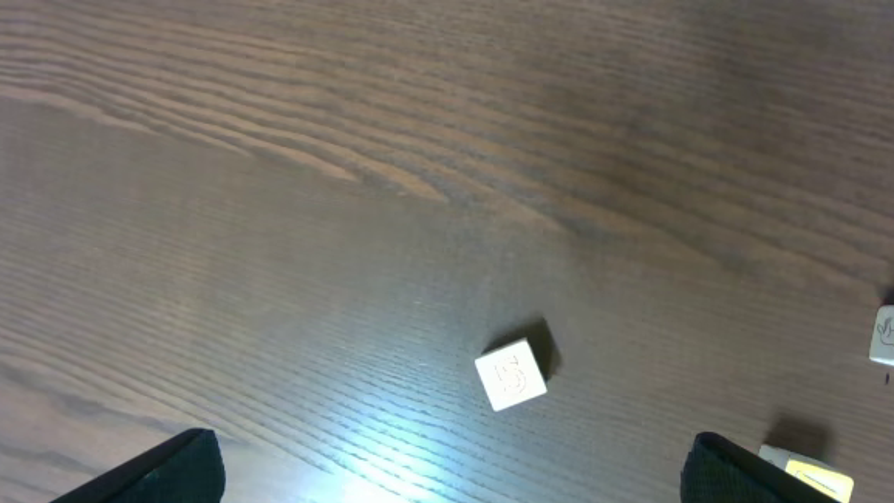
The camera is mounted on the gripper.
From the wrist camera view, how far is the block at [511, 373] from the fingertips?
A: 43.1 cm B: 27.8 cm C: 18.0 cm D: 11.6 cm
C

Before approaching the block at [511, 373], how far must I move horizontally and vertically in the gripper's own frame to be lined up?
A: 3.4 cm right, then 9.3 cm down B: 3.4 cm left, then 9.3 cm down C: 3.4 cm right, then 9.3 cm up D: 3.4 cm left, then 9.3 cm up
A

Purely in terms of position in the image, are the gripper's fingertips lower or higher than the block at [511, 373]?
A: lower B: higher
A

